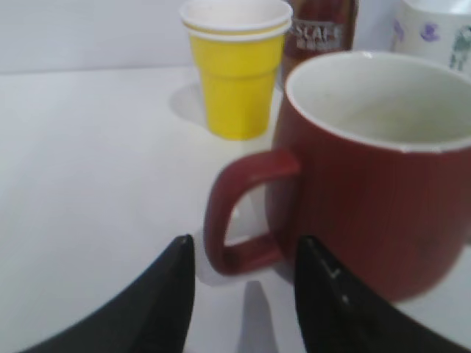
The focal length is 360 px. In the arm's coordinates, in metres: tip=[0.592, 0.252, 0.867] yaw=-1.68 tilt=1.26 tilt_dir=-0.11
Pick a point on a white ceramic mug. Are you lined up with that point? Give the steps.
White ceramic mug: pixel (432, 29)
Going straight down, the gripper lands at: (240, 339)
Offset right in the image ≈ 0.101 m
Offset up in the image ≈ 0.128 m
Image right, in the arm's axes = (cos(yaw), sin(yaw)) = (cos(-1.68), sin(-1.68)) = (-0.109, -0.994)
Image up, in the arm's axes = (-sin(yaw), cos(yaw)) = (0.994, -0.109)
Move = offset right × image right + offset up × image up = 0.101 × (-0.109, -0.994) + 0.128 × (0.994, -0.109) = (0.116, -0.114) m
New position = tip + move = (0.592, 0.252) + (0.116, -0.114) = (0.708, 0.138) m
Distance to move = √(0.116² + (-0.114)²) = 0.163 m
Lined up (within 0.02 m)? 0.163 ≥ 0.02, so no
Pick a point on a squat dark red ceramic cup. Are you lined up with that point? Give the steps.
Squat dark red ceramic cup: pixel (365, 169)
Going straight down, the gripper lands at: (240, 339)
Offset right in the image ≈ 0.037 m
Offset up in the image ≈ 0.018 m
Image right, in the arm's axes = (cos(yaw), sin(yaw)) = (cos(-1.68), sin(-1.68)) = (-0.109, -0.994)
Image up, in the arm's axes = (-sin(yaw), cos(yaw)) = (0.994, -0.109)
Move = offset right × image right + offset up × image up = 0.037 × (-0.109, -0.994) + 0.018 × (0.994, -0.109) = (0.014, -0.039) m
New position = tip + move = (0.592, 0.252) + (0.014, -0.039) = (0.606, 0.213) m
Distance to move = √(0.014² + (-0.039)²) = 0.041 m
Lined up (within 0.02 m)? 0.041 ≥ 0.02, so no
